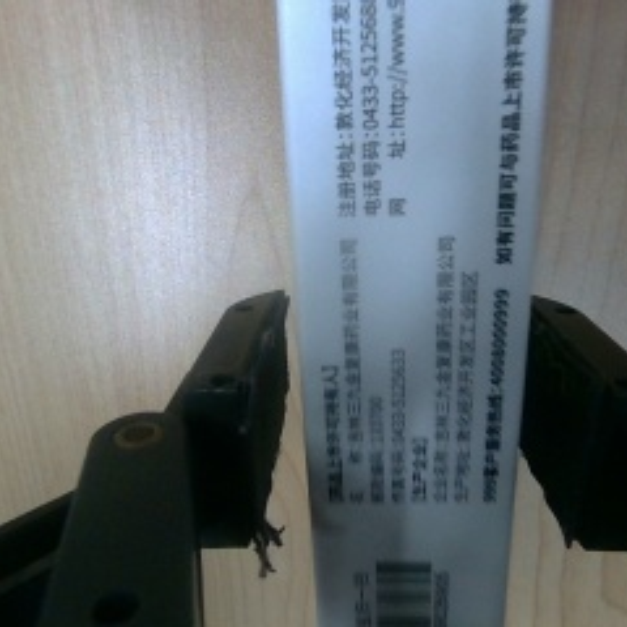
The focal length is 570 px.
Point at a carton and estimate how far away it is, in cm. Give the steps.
Position in the image: (403, 197)
Edge pixels: (296, 313), (529, 313)
Size in the image = 529 - 296 = 233 px
True size ≈ 2.7 cm
Distance from the camera = focal length * true size / size in the image = 570 * 2.7 / 233 = 6.6 cm
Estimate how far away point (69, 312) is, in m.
0.170
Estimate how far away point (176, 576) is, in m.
0.050
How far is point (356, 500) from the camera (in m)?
0.073
